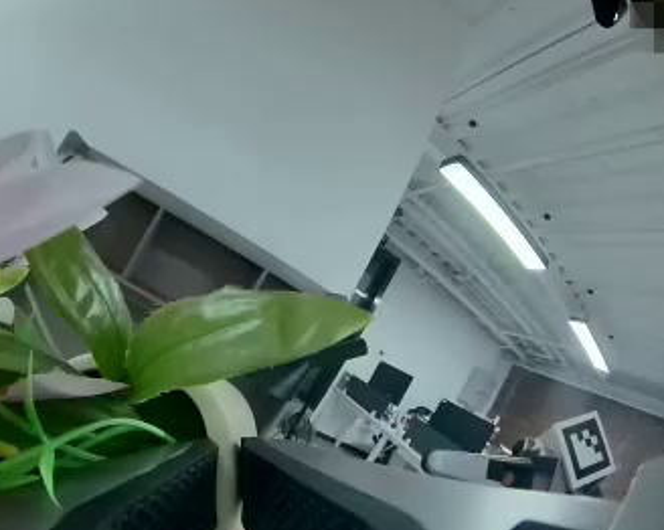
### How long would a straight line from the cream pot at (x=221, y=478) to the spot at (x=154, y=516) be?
0.04 m

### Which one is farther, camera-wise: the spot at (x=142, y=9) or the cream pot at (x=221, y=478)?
the spot at (x=142, y=9)

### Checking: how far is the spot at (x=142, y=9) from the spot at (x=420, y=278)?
4.16 m

